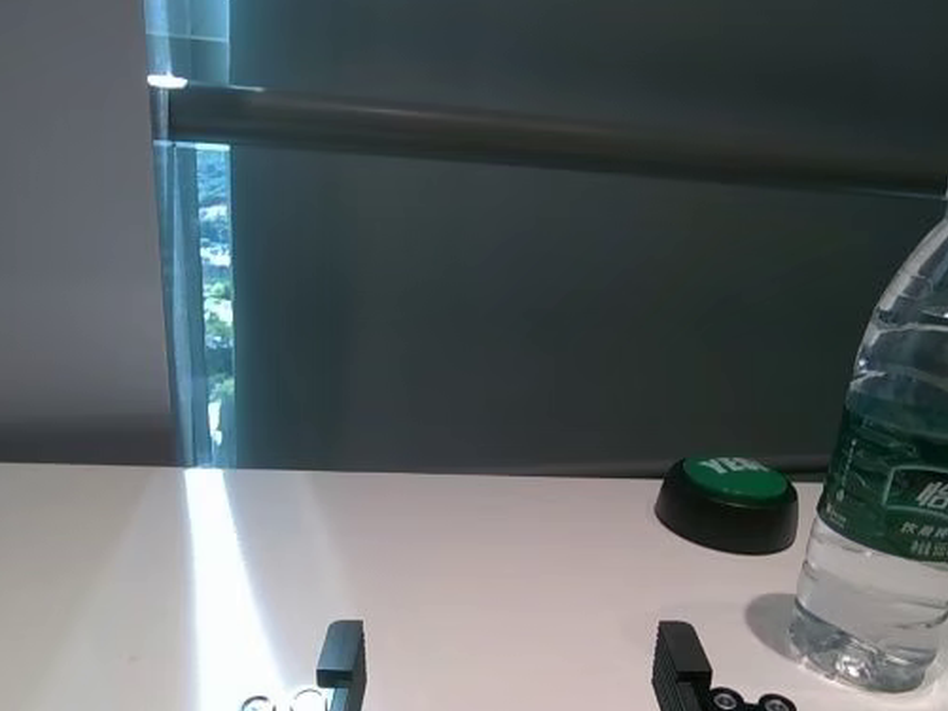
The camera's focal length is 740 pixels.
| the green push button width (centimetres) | 8.4 |
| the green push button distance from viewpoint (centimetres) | 44.1 |
